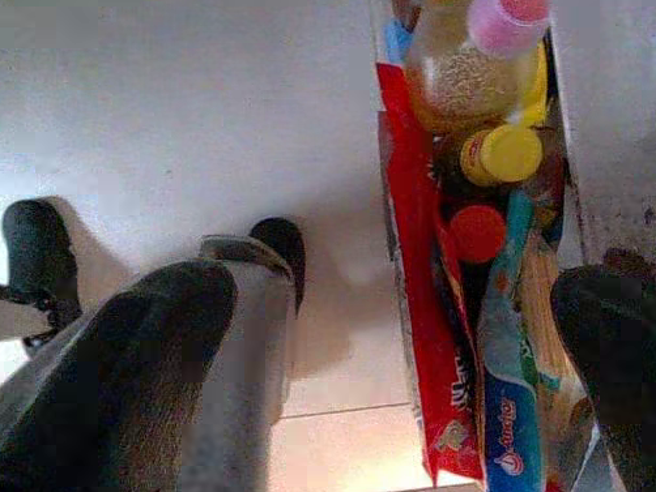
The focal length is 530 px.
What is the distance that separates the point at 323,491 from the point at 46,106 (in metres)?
0.568

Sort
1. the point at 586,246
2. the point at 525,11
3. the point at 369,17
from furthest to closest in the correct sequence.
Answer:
1. the point at 369,17
2. the point at 525,11
3. the point at 586,246

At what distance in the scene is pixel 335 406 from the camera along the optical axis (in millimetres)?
661

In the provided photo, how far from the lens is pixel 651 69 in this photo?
0.100m

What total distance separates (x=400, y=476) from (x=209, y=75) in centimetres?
53.6

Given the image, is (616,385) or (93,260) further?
(93,260)

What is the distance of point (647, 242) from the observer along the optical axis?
0.355 ft

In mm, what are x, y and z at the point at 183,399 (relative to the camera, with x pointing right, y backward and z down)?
(-22, -83, 24)

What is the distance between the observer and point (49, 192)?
62.4 centimetres

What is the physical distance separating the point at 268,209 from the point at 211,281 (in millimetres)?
529

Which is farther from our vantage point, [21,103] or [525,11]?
[21,103]

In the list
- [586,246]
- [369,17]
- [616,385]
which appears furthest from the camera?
[369,17]

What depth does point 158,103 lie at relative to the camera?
604mm

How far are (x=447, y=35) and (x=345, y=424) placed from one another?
52.6 cm

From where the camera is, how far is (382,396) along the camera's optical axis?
0.655m

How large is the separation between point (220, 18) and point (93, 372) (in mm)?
594

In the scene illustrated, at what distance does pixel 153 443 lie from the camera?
0.071 m

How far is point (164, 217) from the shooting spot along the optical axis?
0.624 metres

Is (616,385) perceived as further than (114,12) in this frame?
No

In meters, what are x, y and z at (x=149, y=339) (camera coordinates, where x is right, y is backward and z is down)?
(-0.023, -0.071, 0.012)

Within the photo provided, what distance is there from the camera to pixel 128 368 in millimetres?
66

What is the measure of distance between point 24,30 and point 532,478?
2.185ft

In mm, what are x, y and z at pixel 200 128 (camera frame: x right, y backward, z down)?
(-145, -607, -134)
